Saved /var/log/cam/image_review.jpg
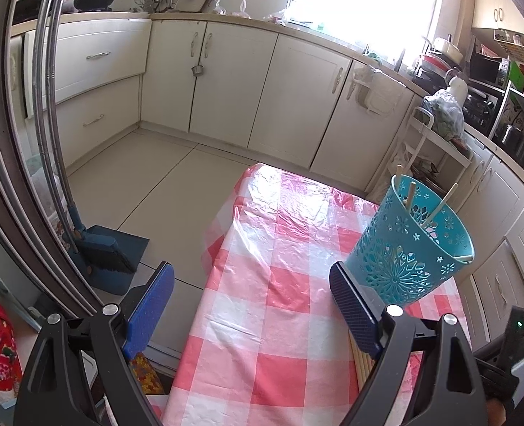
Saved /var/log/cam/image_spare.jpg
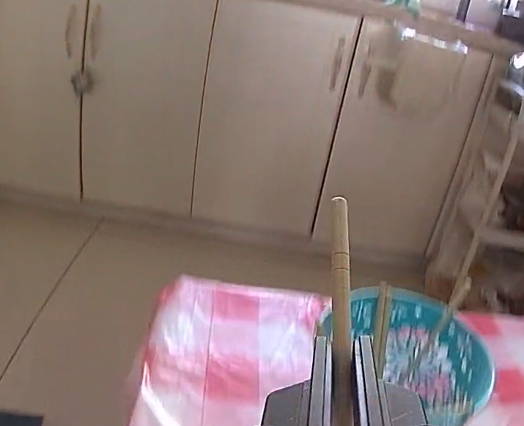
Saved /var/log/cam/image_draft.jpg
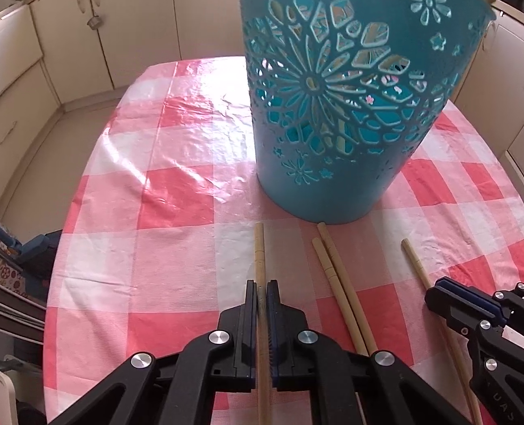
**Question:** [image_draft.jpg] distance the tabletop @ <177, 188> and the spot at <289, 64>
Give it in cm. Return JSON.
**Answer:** {"result_cm": 12.4}

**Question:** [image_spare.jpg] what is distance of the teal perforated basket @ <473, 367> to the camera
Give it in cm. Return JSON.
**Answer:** {"result_cm": 29.8}

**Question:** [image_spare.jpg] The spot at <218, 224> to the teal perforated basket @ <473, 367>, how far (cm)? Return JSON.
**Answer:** {"result_cm": 112.7}

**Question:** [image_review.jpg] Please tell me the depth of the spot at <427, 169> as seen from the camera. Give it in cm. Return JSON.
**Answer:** {"result_cm": 92.6}

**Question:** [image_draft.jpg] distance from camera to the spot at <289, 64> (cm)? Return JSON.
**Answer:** {"result_cm": 8.5}

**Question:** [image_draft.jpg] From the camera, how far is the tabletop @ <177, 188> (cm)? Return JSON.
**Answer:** {"result_cm": 17.8}

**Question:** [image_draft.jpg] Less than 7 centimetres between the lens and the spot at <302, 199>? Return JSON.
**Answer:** {"result": false}

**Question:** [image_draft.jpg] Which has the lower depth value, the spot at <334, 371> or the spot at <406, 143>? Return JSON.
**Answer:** {"result": "spot at <334, 371>"}

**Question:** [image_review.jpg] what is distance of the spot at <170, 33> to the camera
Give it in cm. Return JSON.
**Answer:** {"result_cm": 80.9}

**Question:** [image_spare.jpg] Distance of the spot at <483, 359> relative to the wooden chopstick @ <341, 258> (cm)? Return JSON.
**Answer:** {"result_cm": 21.9}

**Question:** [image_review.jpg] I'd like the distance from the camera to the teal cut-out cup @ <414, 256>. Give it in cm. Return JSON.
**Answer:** {"result_cm": 15.5}

